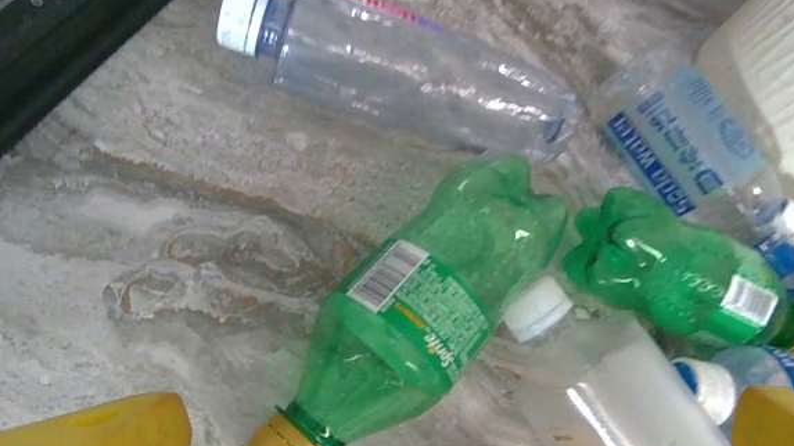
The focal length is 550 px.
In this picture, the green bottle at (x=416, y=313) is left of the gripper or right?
Left

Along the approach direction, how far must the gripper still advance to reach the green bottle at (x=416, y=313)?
0.094m

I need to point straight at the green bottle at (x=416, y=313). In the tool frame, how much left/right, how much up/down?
Left: 0.015m, down: 0.045m

